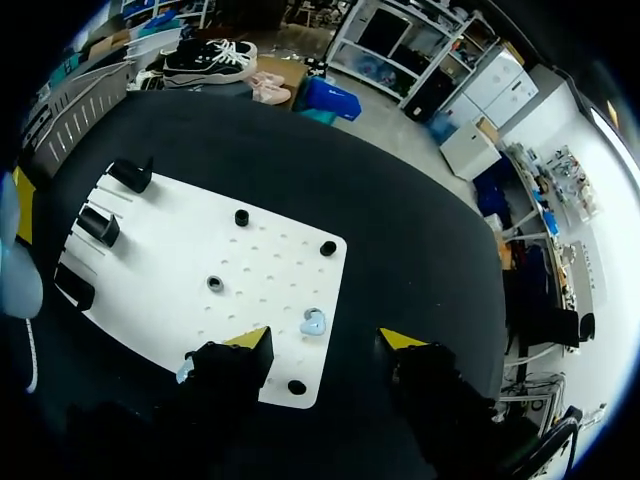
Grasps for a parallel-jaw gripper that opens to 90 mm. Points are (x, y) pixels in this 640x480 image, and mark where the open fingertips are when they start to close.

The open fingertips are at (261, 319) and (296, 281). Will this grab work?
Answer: No

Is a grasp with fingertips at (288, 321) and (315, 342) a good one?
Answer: Yes

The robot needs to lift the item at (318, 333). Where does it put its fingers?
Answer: [[290, 309], [326, 337]]

